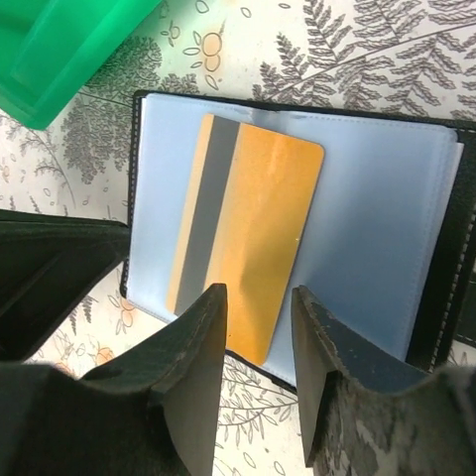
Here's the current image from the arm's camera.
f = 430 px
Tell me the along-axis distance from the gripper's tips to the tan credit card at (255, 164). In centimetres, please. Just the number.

4.1

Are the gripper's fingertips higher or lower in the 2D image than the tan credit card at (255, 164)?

lower

